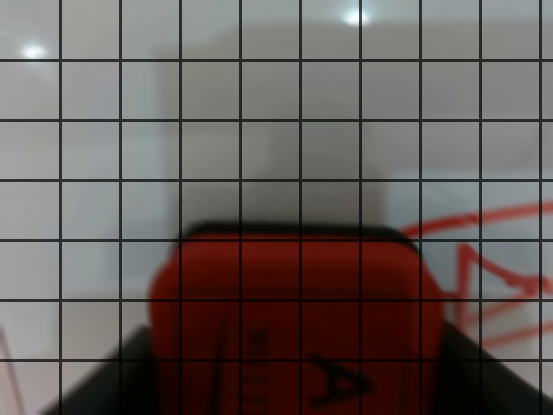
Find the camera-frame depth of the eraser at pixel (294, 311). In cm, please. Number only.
8.4
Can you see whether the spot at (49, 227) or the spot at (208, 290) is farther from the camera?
spot at (49, 227)
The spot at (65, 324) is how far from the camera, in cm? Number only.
11.5
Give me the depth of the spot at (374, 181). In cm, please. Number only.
10.2
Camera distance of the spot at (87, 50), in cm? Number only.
9.8
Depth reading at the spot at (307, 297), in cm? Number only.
8.3
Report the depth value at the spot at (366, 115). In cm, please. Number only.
9.8
